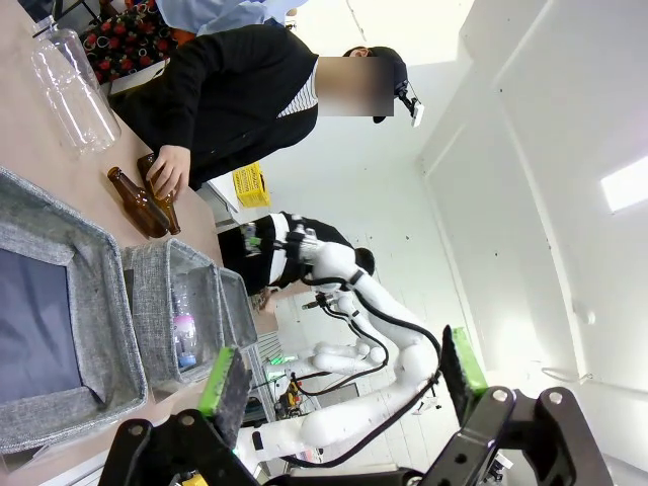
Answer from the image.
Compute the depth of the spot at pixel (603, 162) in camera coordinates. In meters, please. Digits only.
1.42
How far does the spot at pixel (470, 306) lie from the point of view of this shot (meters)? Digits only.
3.50
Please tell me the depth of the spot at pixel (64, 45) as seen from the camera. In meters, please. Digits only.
0.34
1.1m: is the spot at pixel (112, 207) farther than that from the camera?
No
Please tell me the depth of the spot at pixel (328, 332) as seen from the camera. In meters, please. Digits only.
3.48
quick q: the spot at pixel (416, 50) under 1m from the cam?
No
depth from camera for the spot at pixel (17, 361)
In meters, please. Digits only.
0.26
